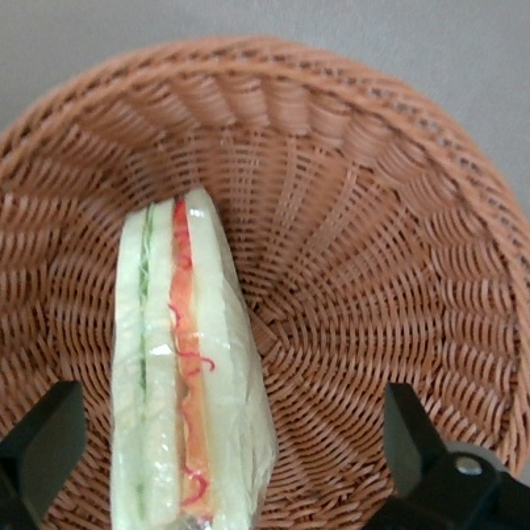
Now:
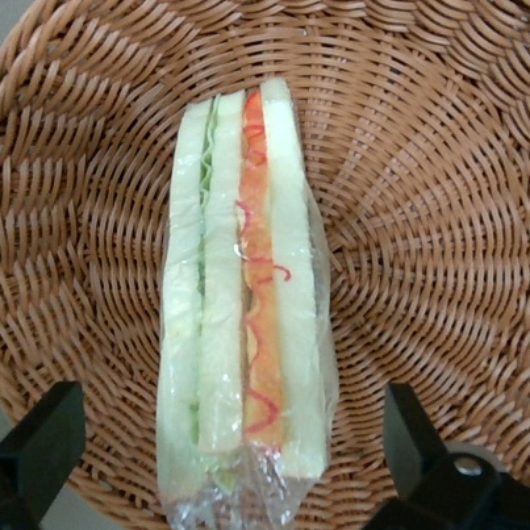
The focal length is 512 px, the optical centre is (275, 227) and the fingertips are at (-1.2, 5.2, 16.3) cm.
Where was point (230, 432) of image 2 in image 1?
[166, 510]
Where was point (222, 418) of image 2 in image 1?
[159, 499]
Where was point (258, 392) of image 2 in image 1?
[191, 470]
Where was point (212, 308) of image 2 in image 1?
[151, 401]
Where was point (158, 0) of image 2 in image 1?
[92, 134]
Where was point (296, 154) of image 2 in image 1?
[217, 258]
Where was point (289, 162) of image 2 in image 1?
[211, 266]
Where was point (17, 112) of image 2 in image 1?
out of view
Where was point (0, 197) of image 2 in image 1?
out of view
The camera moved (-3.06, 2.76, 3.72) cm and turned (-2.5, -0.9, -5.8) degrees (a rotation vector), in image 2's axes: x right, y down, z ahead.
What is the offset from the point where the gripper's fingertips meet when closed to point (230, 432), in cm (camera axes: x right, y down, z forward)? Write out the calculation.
Match in image 1: (166, 510)
Lens distortion: small
With the camera's turn undone = (166, 510) rotated by (2.5, 0.9, 5.8) degrees = (151, 469)
Parallax in x = 151 - 230 = -79 px
Pixels from centre = 151 - 275 = -124 px
Depth = (focal length * move right - pixels from centre * move ahead) / parallax = (512 * (-3.06) - (-124) * 3.72) / (-79) = (-1566.72 - (-461.28)) / (-79) = -1105.44 / (-79) = 14.0 cm
Right of the camera = (x - centre x) * depth / focal length = (230 - 275) * 14.0 / 512 = -1.2 cm
Down from the camera = (y - centre y) * depth / focal length = (432 - 227) * 14.0 / 512 = 5.6 cm
Offset = (right, down, depth) - fingertips = (-1.2, 5.6, 14.0) - (-1.2, 5.2, 16.3) = (0.0, 0.4, -2.3) cm
Between the fingers? yes
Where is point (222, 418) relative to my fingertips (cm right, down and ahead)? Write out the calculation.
Match in image 1: (159, 499)
Lens distortion: small
With the camera's turn undone = (159, 499) rotated by (2.5, 0.9, 5.8) degrees = (145, 458)
Parallax in x = 145 - 222 = -77 px
Pixels from centre = 145 - 275 = -130 px
Depth = (focal length * move right - pixels from centre * move ahead) / parallax = (512 * (-3.06) - (-130) * 3.72) / (-77) = (-1566.72 - (-483.6)) / (-77) = -1083.12 / (-77) = 14.1 cm
Right of the camera = (x - centre x) * depth / focal length = (222 - 275) * 14.1 / 512 = -1.5 cm
Down from the camera = (y - centre y) * depth / focal length = (418 - 227) * 14.1 / 512 = 5.3 cm
Offset = (right, down, depth) - fingertips = (-1.5, 5.3, 14.1) - (-1.2, 5.2, 16.3) = (-0.3, 0.1, -2.2) cm
Between the fingers? yes
